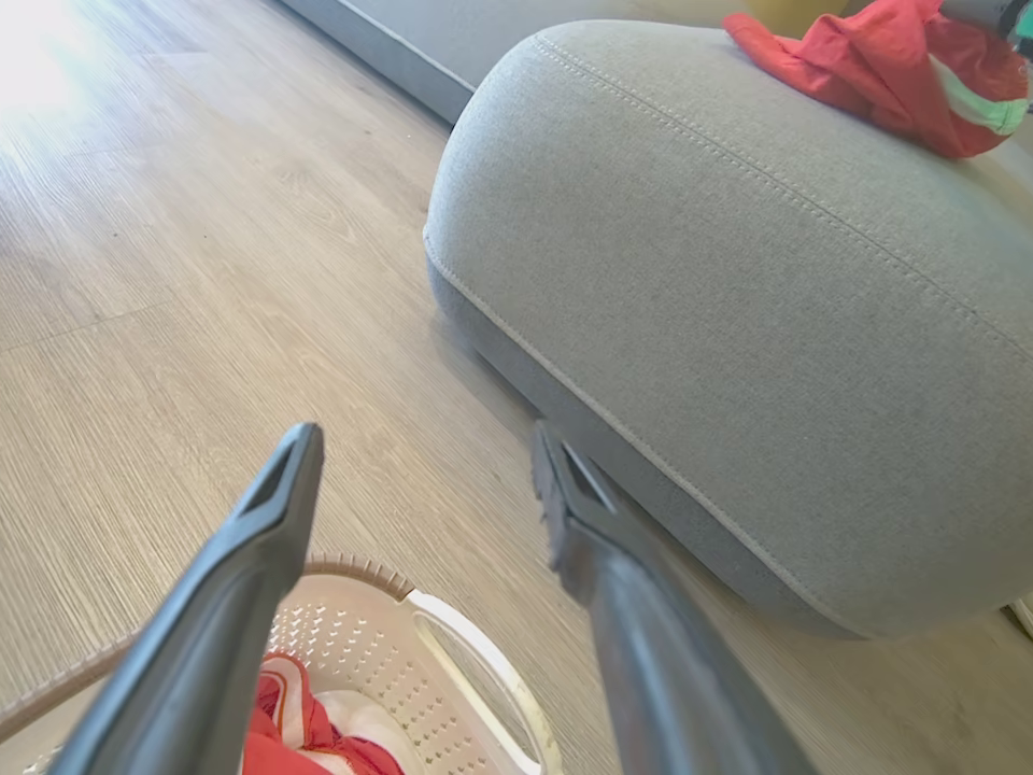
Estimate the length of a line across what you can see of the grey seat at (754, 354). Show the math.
Physical span ≈ 35.4 cm
Edge pixels: (627, 490), (940, 158)
Span in the image = sqrt((940 - 627)^2 + (490 - 158)^2) = 456 px
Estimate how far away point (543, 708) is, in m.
0.409
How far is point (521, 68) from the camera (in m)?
0.426
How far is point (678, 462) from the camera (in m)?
0.438
